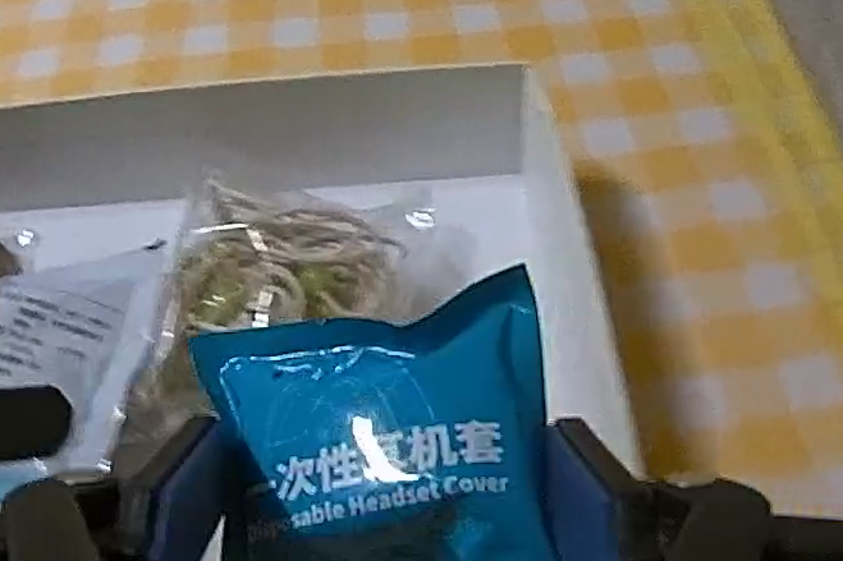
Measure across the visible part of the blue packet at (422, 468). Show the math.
Real size: about 4.1 cm
Edges: (233, 495), (543, 451)
Apparent size = sqrt((543 - 233)^2 + (495 - 451)^2) = 313 px
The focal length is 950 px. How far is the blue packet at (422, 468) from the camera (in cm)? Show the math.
Distance = focal length * real size / apparent size = 950 * 4.1 / 313 = 12.4 cm
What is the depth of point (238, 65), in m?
0.387
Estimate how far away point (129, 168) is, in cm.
32.6
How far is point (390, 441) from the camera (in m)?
0.120
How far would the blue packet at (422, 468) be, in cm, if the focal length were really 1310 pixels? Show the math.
Distance = focal length * real size / apparent size = 1310 * 4.1 / 313 = 17.2 cm
